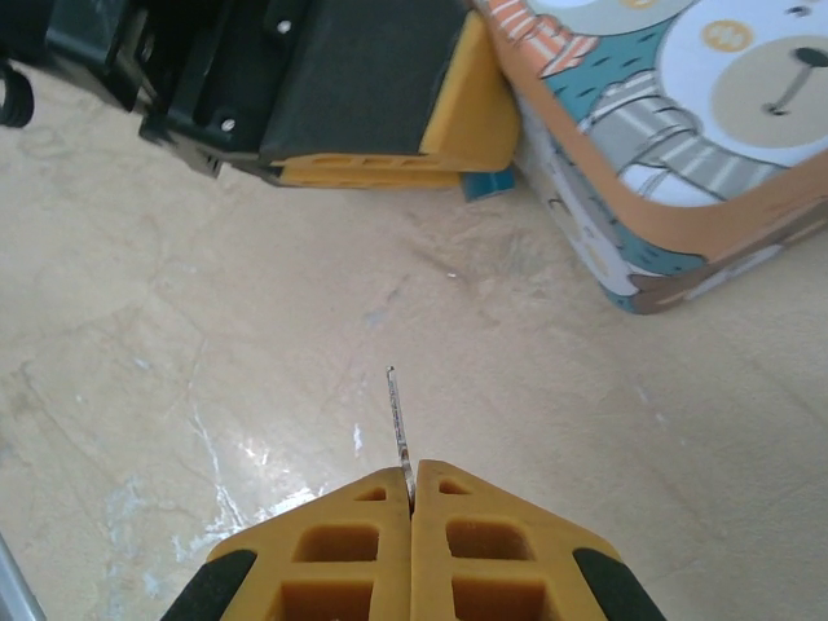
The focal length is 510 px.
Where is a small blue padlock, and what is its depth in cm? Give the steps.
Location: (490, 186)
Edges: (462, 188), (514, 180)
Span in pixels = √((514 - 462)² + (188 - 180)²) = 53 px
Physical span ≈ 1.6 cm
Depth = focal length · physical span / span in pixels = 510 · 1.6 / 53 = 15.4 cm
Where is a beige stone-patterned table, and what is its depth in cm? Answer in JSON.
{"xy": [194, 388], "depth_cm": 21.2}
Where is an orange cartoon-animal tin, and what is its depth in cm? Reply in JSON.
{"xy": [673, 155], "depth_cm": 9.8}
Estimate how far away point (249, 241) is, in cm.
22.4
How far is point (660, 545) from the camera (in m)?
0.146
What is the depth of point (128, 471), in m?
0.211
